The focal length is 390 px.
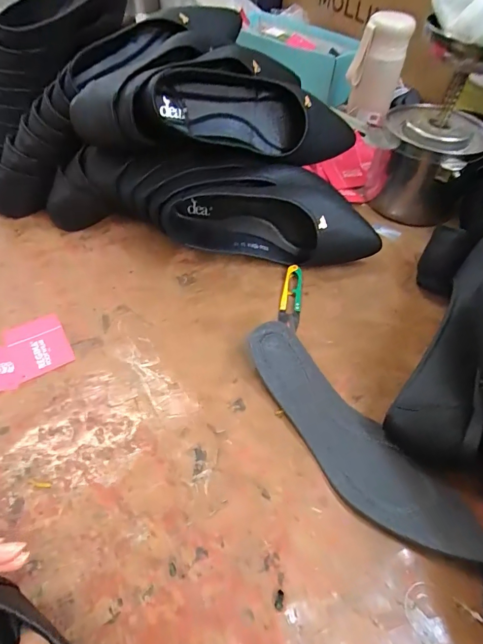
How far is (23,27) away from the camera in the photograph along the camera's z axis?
0.495 meters

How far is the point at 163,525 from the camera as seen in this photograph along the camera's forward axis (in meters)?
0.306

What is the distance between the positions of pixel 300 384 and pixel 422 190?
13.96 inches

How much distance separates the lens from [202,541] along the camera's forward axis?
29.9cm

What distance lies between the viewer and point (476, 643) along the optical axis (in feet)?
0.879

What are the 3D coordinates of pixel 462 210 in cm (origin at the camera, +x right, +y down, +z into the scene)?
(31.2, -15.7, 55.2)

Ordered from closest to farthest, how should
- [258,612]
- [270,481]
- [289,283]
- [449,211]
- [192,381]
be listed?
1. [258,612]
2. [270,481]
3. [192,381]
4. [289,283]
5. [449,211]

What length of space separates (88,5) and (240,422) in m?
0.602

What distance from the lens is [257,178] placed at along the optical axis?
1.487 ft

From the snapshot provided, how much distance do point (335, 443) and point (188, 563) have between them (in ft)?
0.507

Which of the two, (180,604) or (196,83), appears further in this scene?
(196,83)

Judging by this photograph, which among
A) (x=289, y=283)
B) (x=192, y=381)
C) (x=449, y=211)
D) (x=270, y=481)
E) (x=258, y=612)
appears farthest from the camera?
(x=449, y=211)

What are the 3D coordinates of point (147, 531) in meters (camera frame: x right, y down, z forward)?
(-0.072, 0.162, 0.302)

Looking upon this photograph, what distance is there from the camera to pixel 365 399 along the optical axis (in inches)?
15.05

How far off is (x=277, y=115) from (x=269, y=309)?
0.240m

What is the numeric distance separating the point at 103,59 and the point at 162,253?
0.247 m

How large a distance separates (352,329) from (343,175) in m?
0.294

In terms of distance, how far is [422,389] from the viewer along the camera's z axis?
1.098ft

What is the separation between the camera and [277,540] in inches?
11.86

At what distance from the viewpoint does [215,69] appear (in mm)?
415

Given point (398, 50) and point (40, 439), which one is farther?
point (398, 50)

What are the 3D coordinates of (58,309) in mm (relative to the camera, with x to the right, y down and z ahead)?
(-207, -14, 442)
